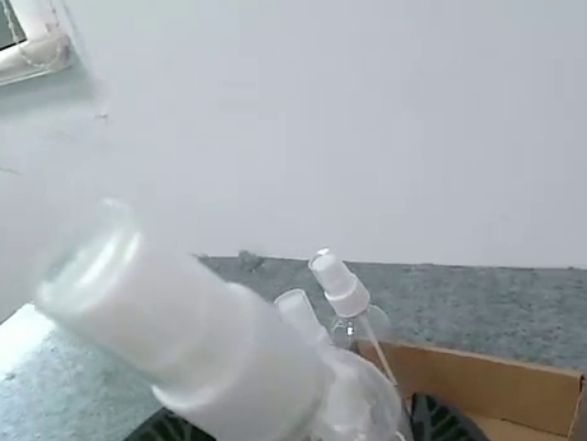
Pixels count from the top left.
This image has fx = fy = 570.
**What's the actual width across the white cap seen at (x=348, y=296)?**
Looks like 1.9 cm.

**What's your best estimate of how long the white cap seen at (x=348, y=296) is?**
I make the white cap seen at (x=348, y=296) about 4.5 cm.

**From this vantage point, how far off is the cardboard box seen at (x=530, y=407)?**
Roughly 34.8 cm.

